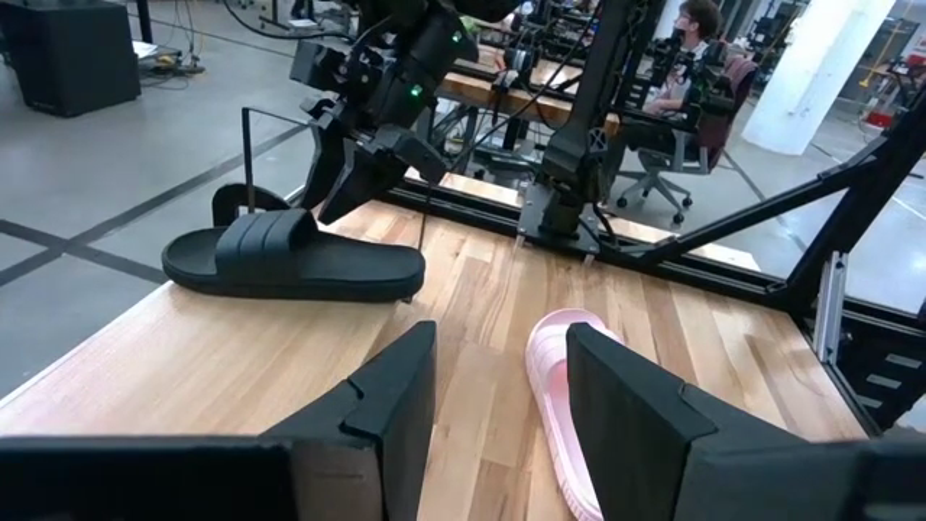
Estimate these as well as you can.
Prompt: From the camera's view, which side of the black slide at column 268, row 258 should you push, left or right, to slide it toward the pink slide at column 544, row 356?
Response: Left.

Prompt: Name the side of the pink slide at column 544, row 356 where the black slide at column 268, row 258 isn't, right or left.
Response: Right.

